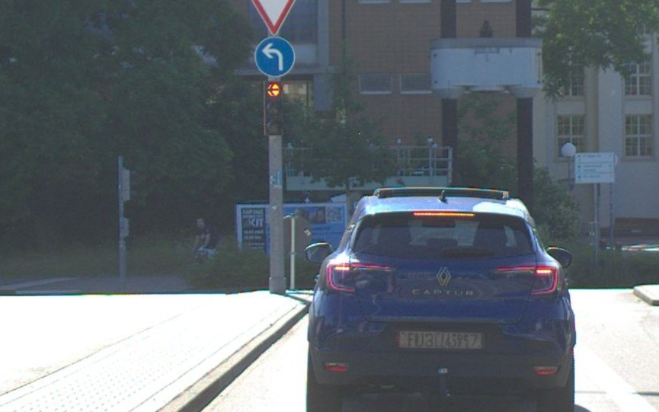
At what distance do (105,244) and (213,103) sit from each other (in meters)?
5.41

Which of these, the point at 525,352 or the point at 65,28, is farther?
the point at 65,28

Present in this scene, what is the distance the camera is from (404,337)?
54.6ft

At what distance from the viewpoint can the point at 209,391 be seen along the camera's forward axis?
740 inches

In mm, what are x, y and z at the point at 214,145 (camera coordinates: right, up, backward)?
(-3449, 1805, -78684)

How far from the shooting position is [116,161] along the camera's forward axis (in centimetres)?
7732

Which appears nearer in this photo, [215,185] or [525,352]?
[525,352]

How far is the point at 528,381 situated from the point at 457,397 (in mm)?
536

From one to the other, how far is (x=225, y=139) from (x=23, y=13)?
7335 mm

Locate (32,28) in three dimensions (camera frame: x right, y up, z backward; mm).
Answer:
(-8604, 5113, -76162)

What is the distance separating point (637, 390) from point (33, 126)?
185 ft

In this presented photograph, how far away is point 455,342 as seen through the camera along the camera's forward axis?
16.7 m

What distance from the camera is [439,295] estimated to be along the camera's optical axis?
16.6 m

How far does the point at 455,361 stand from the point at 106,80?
62239mm

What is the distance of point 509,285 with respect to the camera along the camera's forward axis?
54.6ft

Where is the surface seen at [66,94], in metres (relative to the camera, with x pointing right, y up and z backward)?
(-7.67, 3.23, -76.67)

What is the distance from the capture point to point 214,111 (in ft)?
257

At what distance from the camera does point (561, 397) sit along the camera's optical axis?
1699 cm

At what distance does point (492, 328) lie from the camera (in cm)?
1658

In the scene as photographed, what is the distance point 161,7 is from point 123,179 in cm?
535
